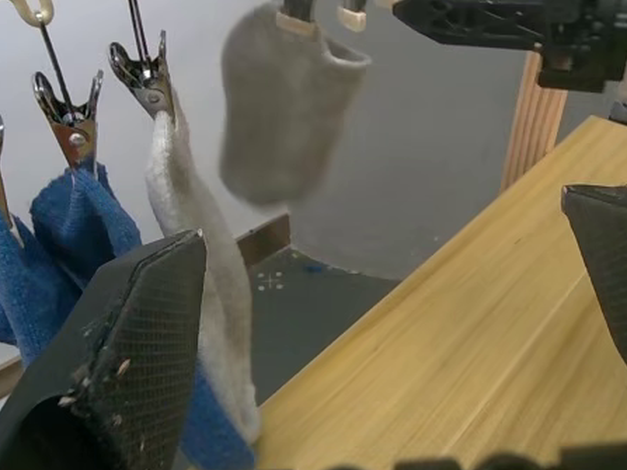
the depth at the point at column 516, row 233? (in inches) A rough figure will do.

17 in

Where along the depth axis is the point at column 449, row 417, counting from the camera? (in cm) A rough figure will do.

32 cm

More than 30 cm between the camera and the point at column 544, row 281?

yes

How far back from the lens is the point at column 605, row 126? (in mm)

566 mm

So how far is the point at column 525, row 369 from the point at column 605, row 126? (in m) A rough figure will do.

0.35 m

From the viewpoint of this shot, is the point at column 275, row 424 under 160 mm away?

no

